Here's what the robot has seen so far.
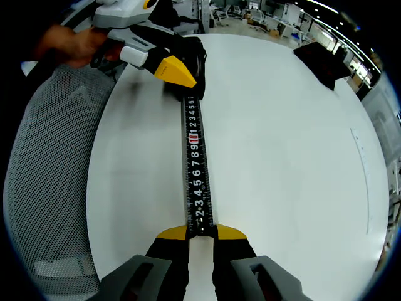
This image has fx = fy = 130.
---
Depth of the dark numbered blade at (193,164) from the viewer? 12.7 cm
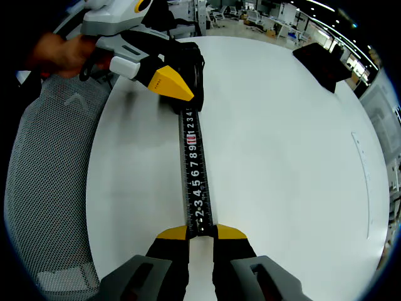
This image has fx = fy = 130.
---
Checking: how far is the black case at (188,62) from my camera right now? 12.2 cm
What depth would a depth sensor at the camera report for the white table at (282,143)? 15.6 cm
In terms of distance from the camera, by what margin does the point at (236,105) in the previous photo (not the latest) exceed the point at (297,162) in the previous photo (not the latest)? 3.2 cm
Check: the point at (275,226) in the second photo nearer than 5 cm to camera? No
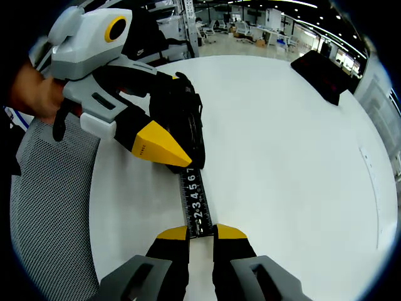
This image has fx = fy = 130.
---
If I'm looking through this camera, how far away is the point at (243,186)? 14.5 cm
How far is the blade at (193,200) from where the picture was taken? 12.2 cm
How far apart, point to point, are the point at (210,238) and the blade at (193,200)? 4.6 cm
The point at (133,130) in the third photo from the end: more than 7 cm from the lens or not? Yes
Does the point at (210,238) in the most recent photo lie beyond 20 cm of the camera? No
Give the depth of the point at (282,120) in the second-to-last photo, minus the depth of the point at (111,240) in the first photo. 5.4 cm
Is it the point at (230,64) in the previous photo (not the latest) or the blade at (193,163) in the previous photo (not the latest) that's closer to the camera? The blade at (193,163) in the previous photo (not the latest)
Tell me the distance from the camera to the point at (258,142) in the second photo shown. 15.8 cm
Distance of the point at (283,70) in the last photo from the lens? 28.2 cm
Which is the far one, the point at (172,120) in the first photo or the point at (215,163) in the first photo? The point at (172,120) in the first photo
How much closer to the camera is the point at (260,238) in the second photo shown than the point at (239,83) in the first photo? 7.8 cm
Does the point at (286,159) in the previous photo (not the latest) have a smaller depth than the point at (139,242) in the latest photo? No
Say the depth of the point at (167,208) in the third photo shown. 14.0 cm
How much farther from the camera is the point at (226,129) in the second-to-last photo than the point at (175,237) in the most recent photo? 8.5 cm
